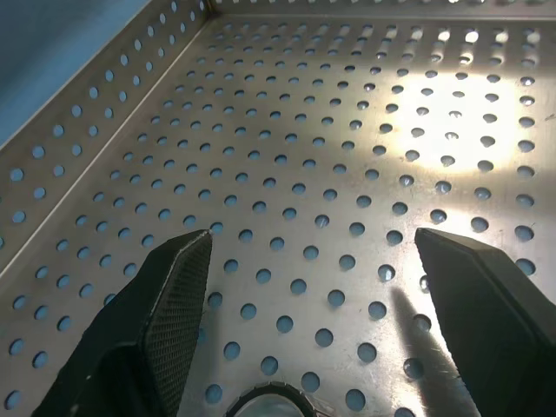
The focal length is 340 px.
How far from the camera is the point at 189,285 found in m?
0.085

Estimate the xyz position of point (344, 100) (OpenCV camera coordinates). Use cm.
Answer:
(3.8, -6.2, 19.1)

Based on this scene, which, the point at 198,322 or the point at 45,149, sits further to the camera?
the point at 45,149

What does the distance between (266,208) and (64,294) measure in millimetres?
100

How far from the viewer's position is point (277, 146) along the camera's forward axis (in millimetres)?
180

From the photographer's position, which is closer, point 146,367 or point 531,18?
point 146,367

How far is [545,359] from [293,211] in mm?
109

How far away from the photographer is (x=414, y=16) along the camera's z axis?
223 millimetres

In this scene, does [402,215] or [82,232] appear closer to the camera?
[402,215]

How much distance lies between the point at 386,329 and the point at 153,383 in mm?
84

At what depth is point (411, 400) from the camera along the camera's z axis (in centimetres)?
10.5

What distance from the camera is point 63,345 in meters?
0.140

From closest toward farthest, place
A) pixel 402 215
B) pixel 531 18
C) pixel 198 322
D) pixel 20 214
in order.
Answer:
pixel 198 322
pixel 402 215
pixel 20 214
pixel 531 18

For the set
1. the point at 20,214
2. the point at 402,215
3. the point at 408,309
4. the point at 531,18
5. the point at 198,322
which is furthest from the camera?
the point at 531,18

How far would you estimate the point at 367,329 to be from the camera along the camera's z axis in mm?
120

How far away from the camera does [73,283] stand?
0.157 meters

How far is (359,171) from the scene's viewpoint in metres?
0.160

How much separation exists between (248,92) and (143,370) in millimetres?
184

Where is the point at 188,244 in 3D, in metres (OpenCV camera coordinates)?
(-0.023, 0.009, 0.089)

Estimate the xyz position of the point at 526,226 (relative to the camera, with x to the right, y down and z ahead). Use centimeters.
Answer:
(9.6, 0.6, 12.9)

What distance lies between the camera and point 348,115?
0.183 m

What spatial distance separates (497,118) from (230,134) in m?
0.136

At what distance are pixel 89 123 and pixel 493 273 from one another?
0.208 m
